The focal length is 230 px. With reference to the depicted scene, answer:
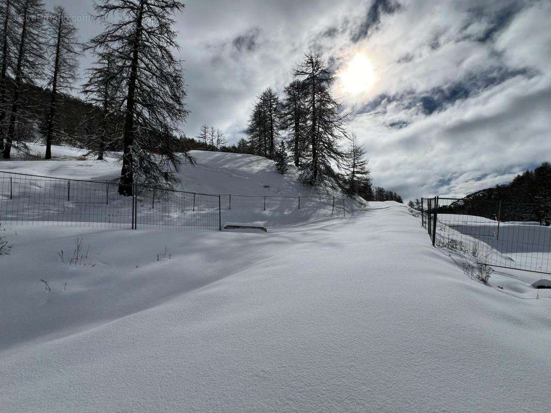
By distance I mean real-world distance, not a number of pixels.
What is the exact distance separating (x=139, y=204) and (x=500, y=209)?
649 inches

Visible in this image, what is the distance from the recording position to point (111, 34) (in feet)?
38.0

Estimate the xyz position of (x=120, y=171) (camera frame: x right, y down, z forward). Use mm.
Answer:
(-10443, -2354, 15453)

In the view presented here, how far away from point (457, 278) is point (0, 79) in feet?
88.6

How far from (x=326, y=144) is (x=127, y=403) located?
2196 centimetres

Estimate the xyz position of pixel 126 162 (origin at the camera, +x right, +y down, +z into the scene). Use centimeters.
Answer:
(-767, -225, 1182)

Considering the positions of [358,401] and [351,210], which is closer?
[358,401]

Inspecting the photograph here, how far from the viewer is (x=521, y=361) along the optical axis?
150cm

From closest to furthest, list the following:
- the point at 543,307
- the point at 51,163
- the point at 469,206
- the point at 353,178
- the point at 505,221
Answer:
the point at 543,307 < the point at 469,206 < the point at 51,163 < the point at 505,221 < the point at 353,178

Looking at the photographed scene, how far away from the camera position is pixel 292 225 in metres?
13.6

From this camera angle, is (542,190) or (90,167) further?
(542,190)

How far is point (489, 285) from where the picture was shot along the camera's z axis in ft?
13.6

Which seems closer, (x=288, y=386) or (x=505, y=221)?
(x=288, y=386)

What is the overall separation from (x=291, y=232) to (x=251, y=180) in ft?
37.9

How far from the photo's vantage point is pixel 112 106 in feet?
38.8

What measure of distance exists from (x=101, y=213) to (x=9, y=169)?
7642 millimetres

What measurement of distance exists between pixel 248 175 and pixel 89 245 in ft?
55.2

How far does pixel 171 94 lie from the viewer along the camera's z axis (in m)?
12.6

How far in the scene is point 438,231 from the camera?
10.8m

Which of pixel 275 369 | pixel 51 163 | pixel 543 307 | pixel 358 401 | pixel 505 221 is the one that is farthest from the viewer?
pixel 505 221

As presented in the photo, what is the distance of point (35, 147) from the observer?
23891mm

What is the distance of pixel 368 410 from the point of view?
1.11 metres

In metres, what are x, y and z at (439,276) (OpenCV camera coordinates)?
(2.20, 0.95, 3.08)
